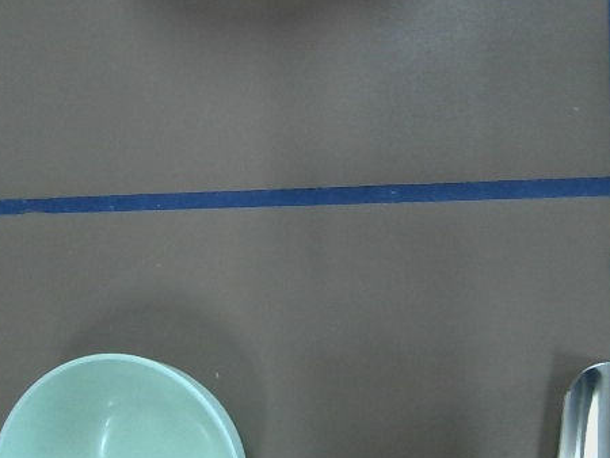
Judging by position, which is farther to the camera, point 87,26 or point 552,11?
point 87,26

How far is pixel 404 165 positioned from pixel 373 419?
0.139 meters

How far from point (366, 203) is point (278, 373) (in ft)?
0.350

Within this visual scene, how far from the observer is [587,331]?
12.33 inches

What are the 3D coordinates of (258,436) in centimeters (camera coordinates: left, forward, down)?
(2.6, 34.8, 11.7)

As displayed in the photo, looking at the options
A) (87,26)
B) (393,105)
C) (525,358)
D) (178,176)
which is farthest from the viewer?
(87,26)

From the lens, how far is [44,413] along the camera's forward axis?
0.339m

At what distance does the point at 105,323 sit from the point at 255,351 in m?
0.095

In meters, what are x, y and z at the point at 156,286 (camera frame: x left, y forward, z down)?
(0.087, 0.370, 0.034)

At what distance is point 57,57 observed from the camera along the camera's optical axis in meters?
0.401

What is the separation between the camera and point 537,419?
31.4cm

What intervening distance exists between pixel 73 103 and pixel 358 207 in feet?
0.623

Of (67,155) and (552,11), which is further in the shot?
(67,155)

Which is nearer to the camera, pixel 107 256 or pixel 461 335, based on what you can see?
pixel 461 335

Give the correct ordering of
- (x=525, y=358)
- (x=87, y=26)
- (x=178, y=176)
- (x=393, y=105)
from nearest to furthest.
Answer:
(x=525, y=358)
(x=393, y=105)
(x=178, y=176)
(x=87, y=26)

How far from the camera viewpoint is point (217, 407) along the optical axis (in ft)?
1.112

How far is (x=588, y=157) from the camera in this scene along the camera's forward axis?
0.322 m

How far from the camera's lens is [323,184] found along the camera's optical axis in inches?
13.92

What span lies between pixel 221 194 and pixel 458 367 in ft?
0.541

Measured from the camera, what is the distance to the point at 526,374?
0.318 metres

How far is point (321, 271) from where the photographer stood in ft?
1.144

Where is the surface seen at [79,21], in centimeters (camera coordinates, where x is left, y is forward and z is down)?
(14.0, 40.0, -12.9)

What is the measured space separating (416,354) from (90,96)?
24.9cm
